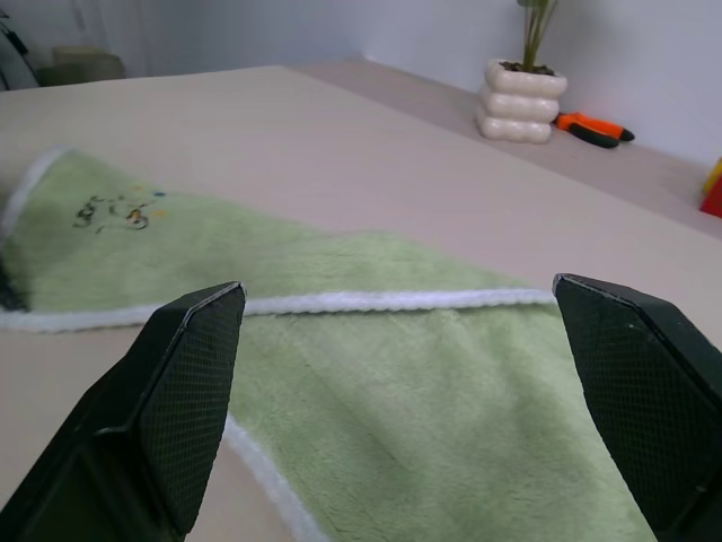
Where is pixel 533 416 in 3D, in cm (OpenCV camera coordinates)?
(8.4, 7.0, 21.2)

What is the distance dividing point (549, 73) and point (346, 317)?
45.6 cm

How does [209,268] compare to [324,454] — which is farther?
[209,268]

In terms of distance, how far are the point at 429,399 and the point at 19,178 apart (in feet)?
1.20

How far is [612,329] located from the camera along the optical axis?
0.08 m

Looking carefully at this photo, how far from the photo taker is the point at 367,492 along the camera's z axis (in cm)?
17.4

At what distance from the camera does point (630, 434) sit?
2.91 inches

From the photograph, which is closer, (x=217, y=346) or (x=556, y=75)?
(x=217, y=346)

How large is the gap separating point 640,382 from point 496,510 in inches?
5.04

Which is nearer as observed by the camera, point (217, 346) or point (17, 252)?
point (217, 346)

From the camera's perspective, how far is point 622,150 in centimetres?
56.3

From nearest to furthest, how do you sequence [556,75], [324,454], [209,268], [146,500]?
[146,500], [324,454], [209,268], [556,75]

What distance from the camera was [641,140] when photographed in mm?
587

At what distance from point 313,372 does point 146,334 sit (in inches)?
6.20

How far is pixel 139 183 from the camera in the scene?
0.36 metres

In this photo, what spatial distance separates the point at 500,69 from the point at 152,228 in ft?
1.42

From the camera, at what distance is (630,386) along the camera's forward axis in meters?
0.07

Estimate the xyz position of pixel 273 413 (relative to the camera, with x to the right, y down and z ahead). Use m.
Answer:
(-0.037, 0.065, 0.200)

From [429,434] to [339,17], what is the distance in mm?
869

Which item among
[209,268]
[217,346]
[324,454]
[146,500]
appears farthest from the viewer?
[209,268]

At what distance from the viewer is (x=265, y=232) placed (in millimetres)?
320

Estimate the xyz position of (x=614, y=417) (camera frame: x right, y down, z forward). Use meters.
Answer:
(0.046, 0.026, 0.078)

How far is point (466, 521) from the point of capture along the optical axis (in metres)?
0.17
